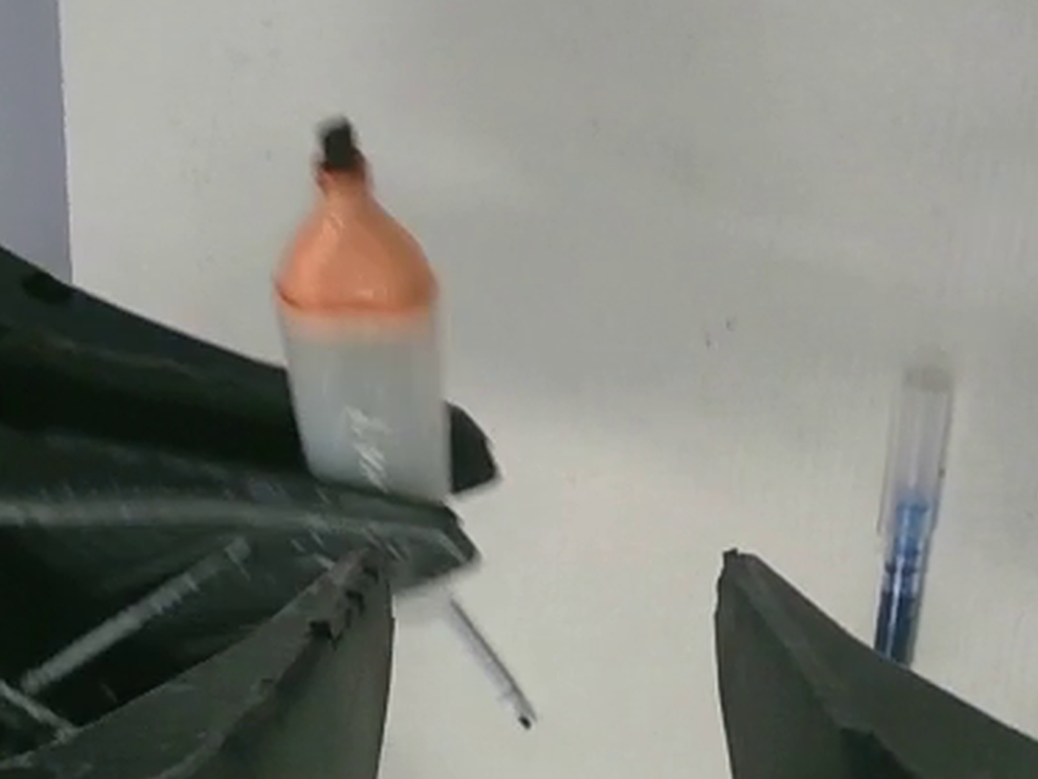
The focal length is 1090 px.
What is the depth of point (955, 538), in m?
0.29
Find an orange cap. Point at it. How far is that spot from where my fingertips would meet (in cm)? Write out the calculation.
Where the fingertips would meet: at (555, 575), depth: about 14.9 cm
Orange cap: at (354, 260), depth: about 14.8 cm
Ahead = object depth - fingertip depth = 14.8 - 14.9 = -0.1 cm
Right of the fingertips: about -2.8 cm
Down from the fingertips: about -4.3 cm
Straight-line distance = sqrt(ahead^2 + right^2 + down^2) = sqrt((-0.1)^2 + (-2.8)^2 + (-4.3)^2) = 5.1 cm
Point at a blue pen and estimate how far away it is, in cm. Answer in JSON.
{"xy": [925, 404], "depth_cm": 28.5}
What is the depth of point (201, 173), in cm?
52.9
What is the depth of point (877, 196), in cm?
28.4
